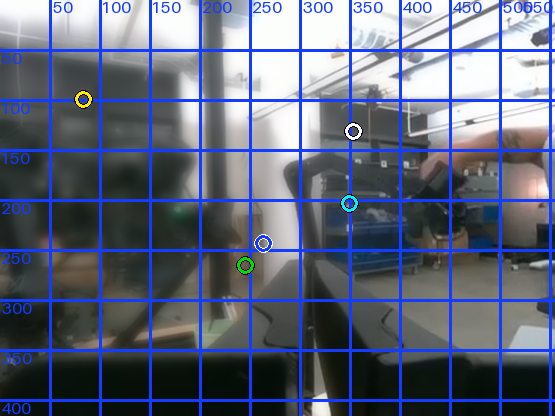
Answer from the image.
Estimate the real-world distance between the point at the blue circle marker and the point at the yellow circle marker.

8.7 ft

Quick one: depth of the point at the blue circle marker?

15.9 ft

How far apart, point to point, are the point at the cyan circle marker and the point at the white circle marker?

3.5 ft

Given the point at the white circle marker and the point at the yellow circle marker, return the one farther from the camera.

the point at the white circle marker

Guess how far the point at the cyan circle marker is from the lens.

18.2 ft

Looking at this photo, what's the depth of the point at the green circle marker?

16.2 ft

